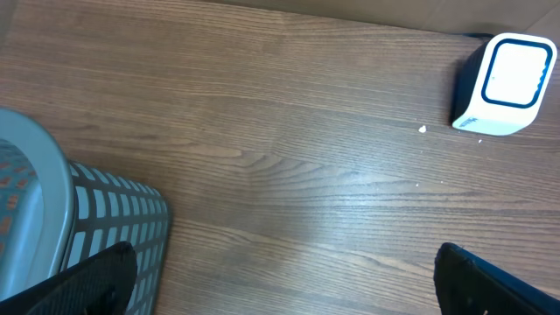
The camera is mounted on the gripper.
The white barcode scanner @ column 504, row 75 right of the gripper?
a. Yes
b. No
a
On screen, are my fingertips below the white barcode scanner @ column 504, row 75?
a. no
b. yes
b
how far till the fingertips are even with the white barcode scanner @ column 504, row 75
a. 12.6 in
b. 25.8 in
a
